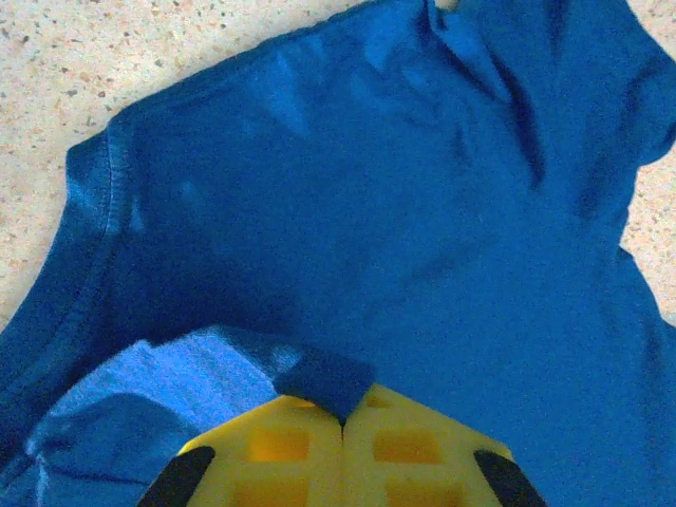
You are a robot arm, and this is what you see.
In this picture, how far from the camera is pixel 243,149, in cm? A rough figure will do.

19cm.

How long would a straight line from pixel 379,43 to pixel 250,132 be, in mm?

78mm.

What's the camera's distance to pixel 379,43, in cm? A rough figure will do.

20cm.

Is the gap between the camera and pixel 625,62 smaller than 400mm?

Yes.

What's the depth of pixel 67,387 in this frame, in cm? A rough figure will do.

17cm.

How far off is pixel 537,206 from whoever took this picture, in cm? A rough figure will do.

24cm.

